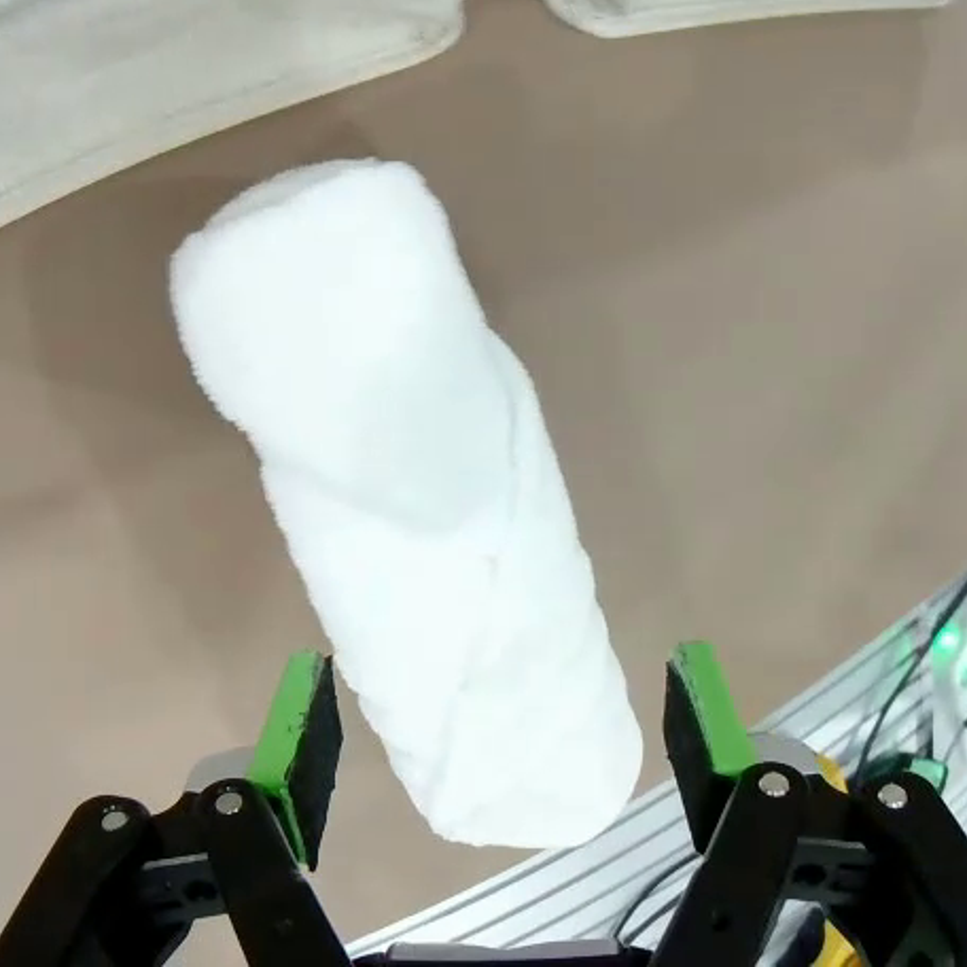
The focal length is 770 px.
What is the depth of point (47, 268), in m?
0.214
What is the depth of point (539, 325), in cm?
27.4
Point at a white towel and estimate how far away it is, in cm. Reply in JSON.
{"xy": [418, 522], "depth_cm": 19.5}
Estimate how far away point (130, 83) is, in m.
0.169
